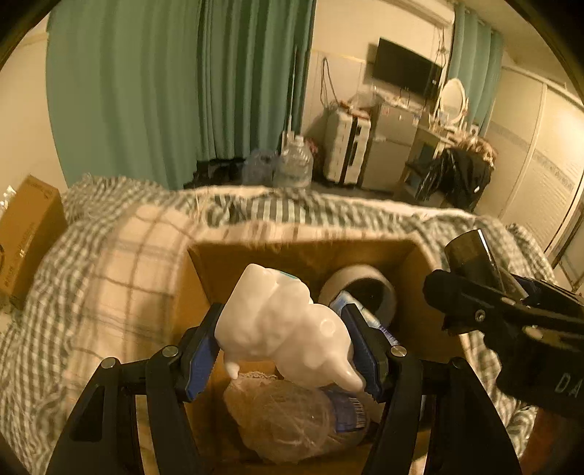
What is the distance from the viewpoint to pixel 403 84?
1.424 metres

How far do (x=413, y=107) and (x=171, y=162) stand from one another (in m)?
2.190

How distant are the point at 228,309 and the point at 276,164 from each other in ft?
5.132

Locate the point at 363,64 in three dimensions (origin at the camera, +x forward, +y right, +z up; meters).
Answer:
(1.373, 0.699, 1.619)

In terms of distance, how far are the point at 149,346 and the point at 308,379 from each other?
0.604 ft

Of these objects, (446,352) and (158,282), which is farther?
(158,282)

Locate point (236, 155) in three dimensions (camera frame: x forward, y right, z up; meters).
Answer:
(2.032, -0.458, 0.920)

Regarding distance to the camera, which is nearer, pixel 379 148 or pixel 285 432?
pixel 285 432

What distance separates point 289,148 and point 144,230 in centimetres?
134.8

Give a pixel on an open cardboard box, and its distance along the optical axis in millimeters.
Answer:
(302,251), 188 millimeters

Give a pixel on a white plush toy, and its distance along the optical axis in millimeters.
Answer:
(281,325), 83 millimeters

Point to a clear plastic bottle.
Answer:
[292, 417]

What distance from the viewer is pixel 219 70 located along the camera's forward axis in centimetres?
141.3

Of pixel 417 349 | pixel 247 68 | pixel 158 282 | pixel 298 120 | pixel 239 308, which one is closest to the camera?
pixel 239 308

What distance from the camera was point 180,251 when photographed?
24.8 cm

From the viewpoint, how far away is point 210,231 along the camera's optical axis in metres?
0.302

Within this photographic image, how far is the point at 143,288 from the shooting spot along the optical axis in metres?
0.208

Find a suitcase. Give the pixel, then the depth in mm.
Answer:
[345,149], 1572 mm

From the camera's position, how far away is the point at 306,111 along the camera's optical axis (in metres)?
1.739

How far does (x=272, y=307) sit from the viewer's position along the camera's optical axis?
0.282 ft

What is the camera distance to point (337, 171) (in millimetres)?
1711
